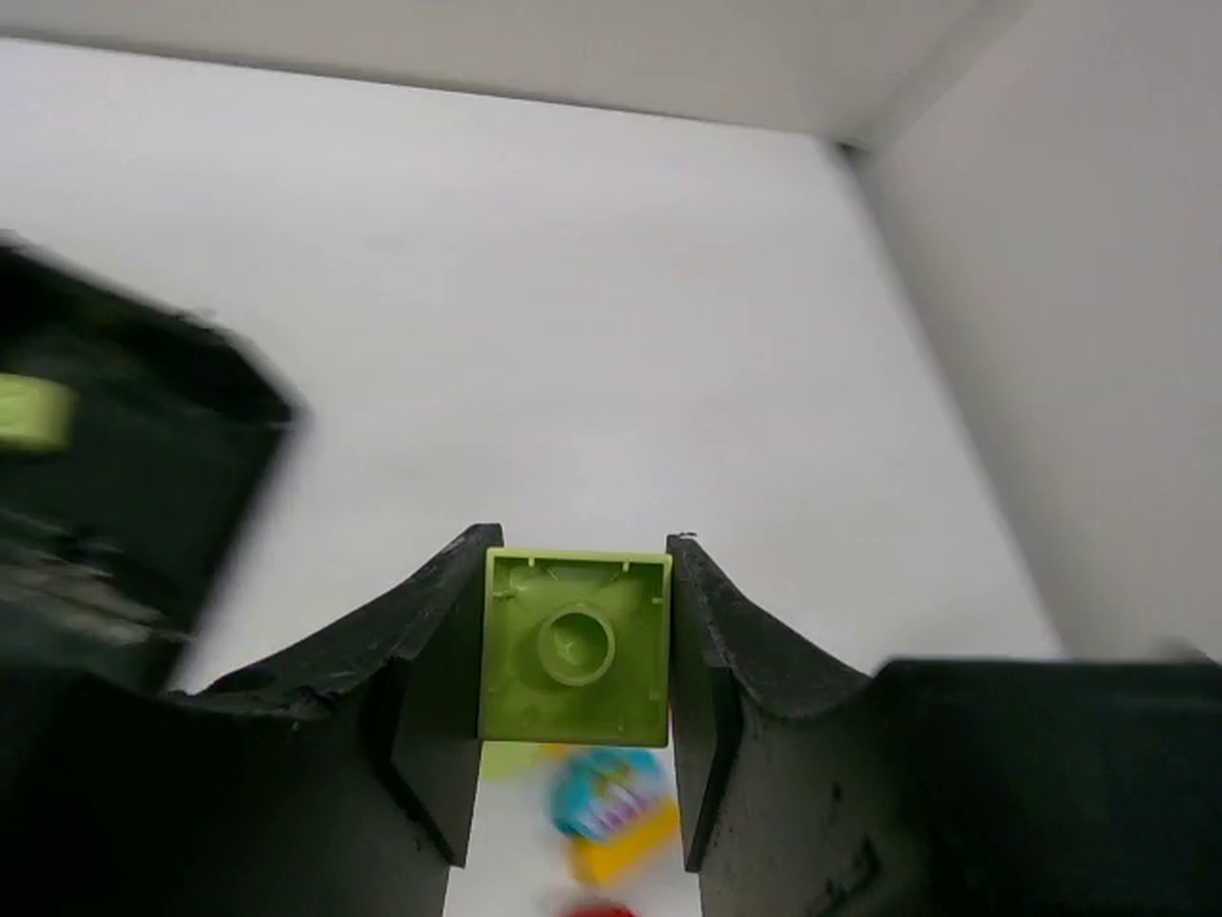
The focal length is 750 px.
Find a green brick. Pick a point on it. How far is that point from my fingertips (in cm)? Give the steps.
Where the fingertips would meet: at (580, 549), depth ~ 14.9 cm
Green brick: at (575, 619), depth ~ 12.7 cm
Ahead = object depth - fingertip depth = 12.7 - 14.9 = -2.2 cm
Right of the fingertips ~ 0.0 cm
Down from the fingertips ~ 0.9 cm
Total distance = sqrt(ahead**2 + right**2 + down**2) = sqrt((-2.2)**2 + 0.0**2 + 0.9**2) = 2.4 cm
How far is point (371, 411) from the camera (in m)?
0.47
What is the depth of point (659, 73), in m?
0.64
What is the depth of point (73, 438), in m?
0.39
